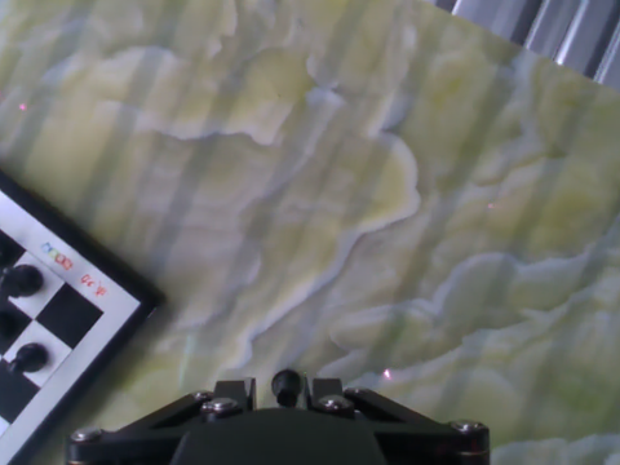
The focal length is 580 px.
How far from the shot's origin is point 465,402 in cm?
29.1

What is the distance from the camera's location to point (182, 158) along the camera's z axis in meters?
0.281

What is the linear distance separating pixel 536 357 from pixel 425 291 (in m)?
0.063

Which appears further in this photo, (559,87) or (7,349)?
(559,87)

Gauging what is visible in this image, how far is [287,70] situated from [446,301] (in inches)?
5.39

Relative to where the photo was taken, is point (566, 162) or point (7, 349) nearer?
point (7, 349)

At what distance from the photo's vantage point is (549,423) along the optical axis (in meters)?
0.294

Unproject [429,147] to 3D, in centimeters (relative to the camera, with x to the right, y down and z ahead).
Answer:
(5.8, -4.1, 28.7)

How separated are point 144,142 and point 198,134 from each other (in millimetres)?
26

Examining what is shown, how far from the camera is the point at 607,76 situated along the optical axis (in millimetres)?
292

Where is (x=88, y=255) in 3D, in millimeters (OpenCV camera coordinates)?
(-102, 10, 265)

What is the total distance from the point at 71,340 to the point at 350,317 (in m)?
0.131

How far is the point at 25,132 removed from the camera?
275mm

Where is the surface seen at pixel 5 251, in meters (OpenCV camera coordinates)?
(-0.137, 0.008, 0.260)

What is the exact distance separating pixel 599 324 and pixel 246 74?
0.696ft

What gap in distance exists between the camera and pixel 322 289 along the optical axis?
28.6 cm

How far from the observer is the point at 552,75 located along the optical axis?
11.40 inches

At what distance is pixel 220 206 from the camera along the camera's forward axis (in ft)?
0.927

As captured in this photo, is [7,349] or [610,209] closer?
[7,349]

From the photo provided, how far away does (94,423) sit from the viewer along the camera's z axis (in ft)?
0.926

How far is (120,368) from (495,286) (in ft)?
0.615
